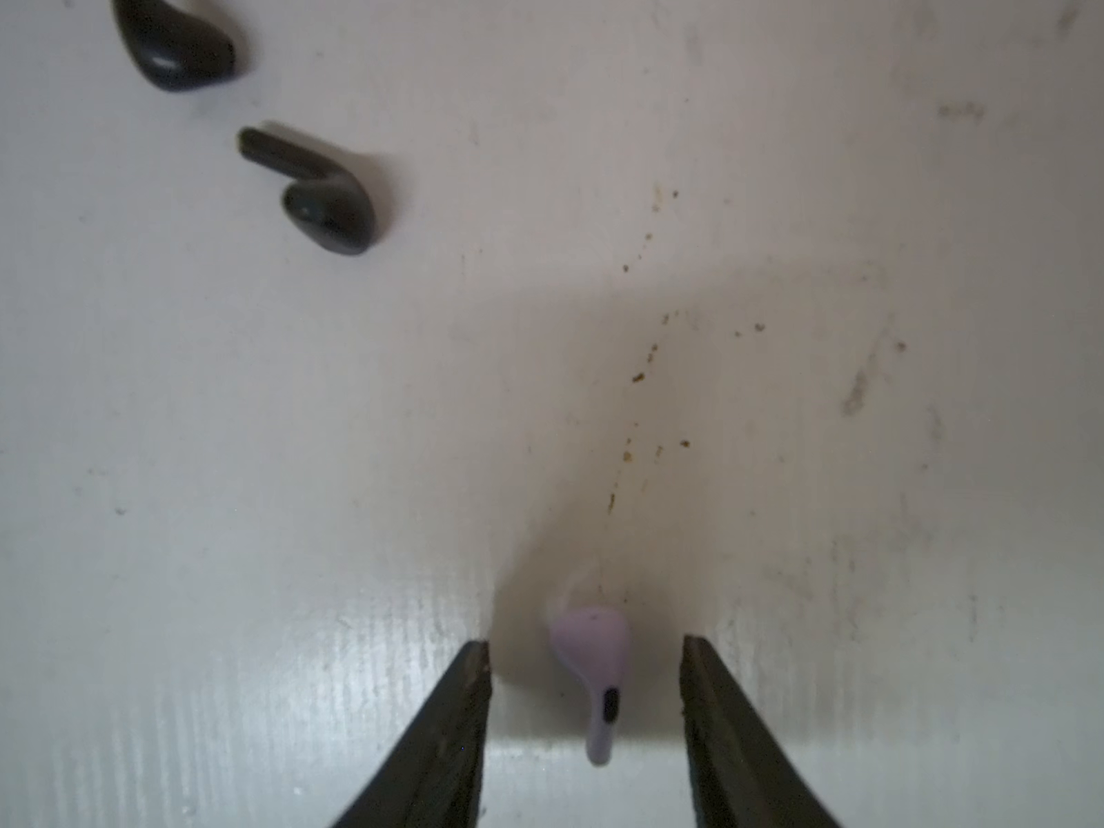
Q1. In the camera image, which way should you not move to go from the black earbud @ (327, 202) toward the lavender earbud @ (589, 633), right or left?
A1. Left

Q2. Would it be false to say the lavender earbud @ (589, 633) is to the left of the black earbud @ (327, 202) from the camera's view?
A2. Yes

